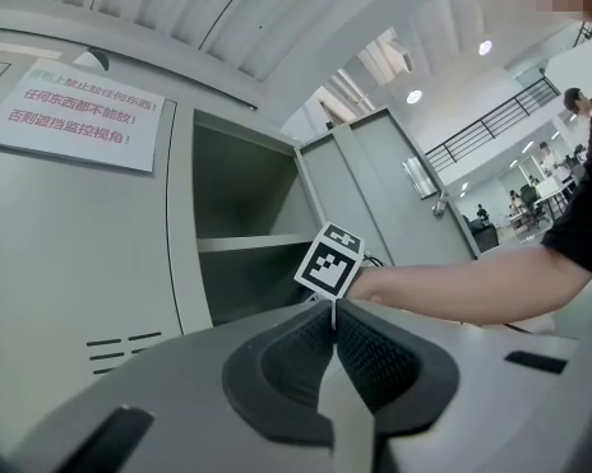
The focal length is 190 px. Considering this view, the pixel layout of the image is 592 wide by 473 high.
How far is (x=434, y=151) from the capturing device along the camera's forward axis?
5.317 metres

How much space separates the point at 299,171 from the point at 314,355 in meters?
0.414

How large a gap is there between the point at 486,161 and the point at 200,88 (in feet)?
25.722

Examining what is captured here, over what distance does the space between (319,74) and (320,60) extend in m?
0.102

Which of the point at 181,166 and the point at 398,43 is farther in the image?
the point at 398,43

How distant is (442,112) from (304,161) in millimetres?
7395

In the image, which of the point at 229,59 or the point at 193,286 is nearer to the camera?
the point at 193,286

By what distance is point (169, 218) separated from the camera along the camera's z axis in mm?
202

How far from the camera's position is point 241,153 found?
1.360 feet

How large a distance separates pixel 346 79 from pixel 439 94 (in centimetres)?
361.8

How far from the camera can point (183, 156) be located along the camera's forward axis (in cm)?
23.9

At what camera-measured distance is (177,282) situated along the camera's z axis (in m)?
0.185

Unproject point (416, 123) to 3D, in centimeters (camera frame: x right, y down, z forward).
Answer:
(406.0, -391.2, 506.3)

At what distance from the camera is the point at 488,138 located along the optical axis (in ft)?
12.976

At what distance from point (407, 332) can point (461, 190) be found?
7863mm

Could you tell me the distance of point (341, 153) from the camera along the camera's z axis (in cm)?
40.4

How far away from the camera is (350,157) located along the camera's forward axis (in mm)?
390

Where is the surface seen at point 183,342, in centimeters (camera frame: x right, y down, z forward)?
(-4.7, 4.3, 7.2)

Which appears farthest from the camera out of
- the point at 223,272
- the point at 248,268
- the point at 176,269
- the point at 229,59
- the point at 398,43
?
the point at 398,43

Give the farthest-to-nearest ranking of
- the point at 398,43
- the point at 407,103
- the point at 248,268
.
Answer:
the point at 407,103, the point at 398,43, the point at 248,268

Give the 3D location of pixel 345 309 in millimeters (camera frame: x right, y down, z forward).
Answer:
(25, 39, 99)

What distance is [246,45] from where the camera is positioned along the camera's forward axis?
3.024 feet

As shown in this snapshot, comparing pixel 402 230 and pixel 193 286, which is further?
pixel 402 230
